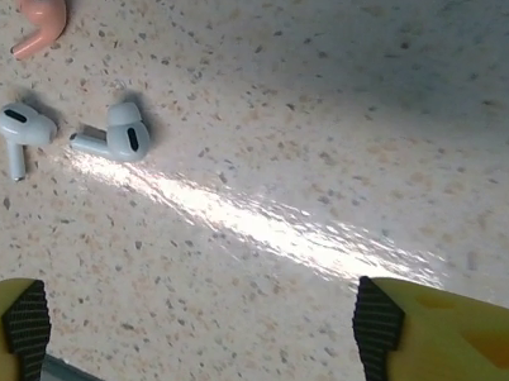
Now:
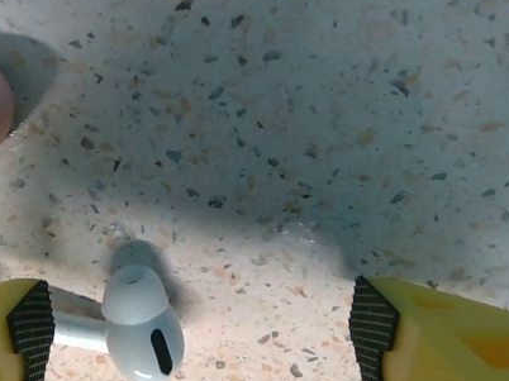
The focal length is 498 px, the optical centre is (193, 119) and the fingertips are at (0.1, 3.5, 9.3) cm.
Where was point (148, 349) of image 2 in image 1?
[126, 139]
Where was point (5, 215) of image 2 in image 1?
[63, 80]
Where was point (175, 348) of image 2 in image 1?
[141, 140]
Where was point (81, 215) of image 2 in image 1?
[99, 76]
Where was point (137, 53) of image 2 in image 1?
out of view
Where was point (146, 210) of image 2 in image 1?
[131, 70]
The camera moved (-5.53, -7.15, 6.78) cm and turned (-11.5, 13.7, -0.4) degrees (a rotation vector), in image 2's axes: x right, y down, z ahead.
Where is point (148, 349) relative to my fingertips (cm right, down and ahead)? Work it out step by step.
Match in image 1: (126, 139)
Lens distortion: small
Corrected for the turn = (126, 139) rotated by (11.5, -13.7, 0.4) degrees = (-4, 35)
Shift in y = 35 - 349 = -314 px
Pixels from centre = 35 - 119 = -84 px
Depth = (focal length · move down - pixels from centre · move ahead) / shift = (498 · (-7.15) - (-84) · 6.78) / (-314) = (-3560.7 - (-569.52)) / (-314) = -2991.18 / (-314) = 9.5 cm
Right of the camera = (x - centre x) · depth / focal length = (148 - 193) · 9.5 / 498 = -0.9 cm
Down from the camera = (y - centre y) · depth / focal length = (349 - 119) · 9.5 / 498 = 4.4 cm
Offset = (right, down, depth) - fingertips = (-0.9, 4.4, 9.5) - (0.1, 3.5, 9.3) = (-1.0, 0.9, 0.2) cm
Is that point where the fingertips would close? yes
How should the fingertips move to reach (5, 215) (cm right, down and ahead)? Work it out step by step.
Match in image 1: (63, 80)
Lens distortion: small
Corrected for the turn = (63, 80) rotated by (11.5, -13.7, 0.4) degrees = (-84, -35)
Shift in y = -35 - 215 = -250 px
Pixels from centre = -35 - 119 = -154 px
Depth = (focal length · move down - pixels from centre · move ahead) / shift = (498 · (-7.15) - (-154) · 6.78) / (-250) = (-3560.7 - (-1044.12)) / (-250) = -2516.58 / (-250) = 10.1 cm
Right of the camera = (x - centre x) · depth / focal length = (5 - 193) · 10.1 / 498 = -3.8 cm
Down from the camera = (y - centre y) · depth / focal length = (215 - 119) · 10.1 / 498 = 1.9 cm
Offset = (right, down, depth) - fingertips = (-3.8, 1.9, 10.1) - (0.1, 3.5, 9.3) = (-3.9, -1.6, 0.8) cm
Is that point where the fingertips would close? maybe
